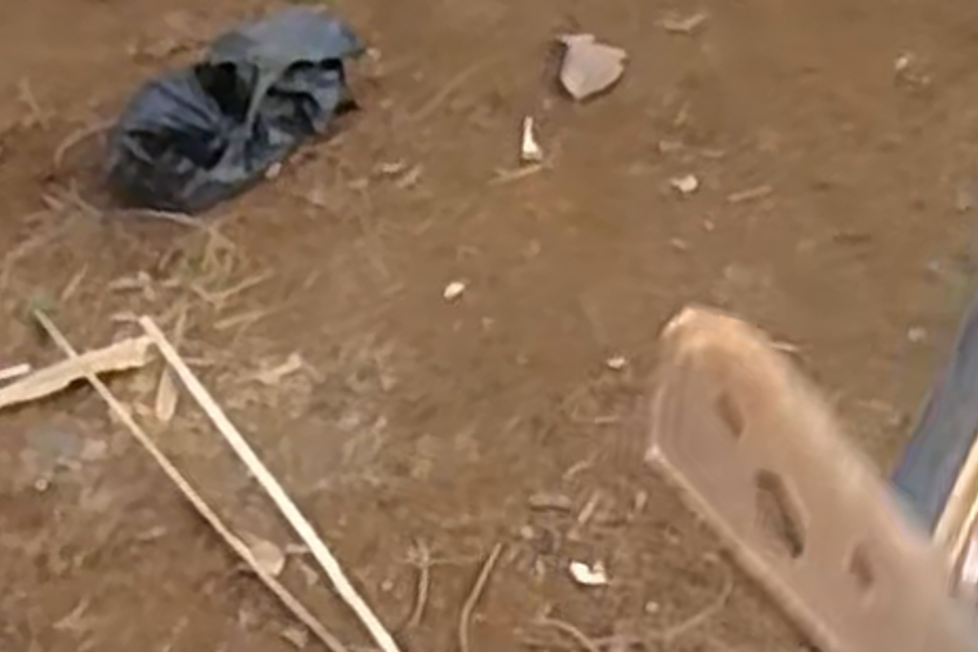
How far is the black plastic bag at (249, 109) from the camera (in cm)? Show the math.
Edges: (109, 192), (357, 36)
Physical size ≈ 30.2 cm
Size in the image = √((357 - 109)² + (192 - 36)²) = 293 px
Focal length ≈ 1510 px
Depth = focal length × physical size / size in the image = 1510 × 30.2 / 293 = 155.6 cm
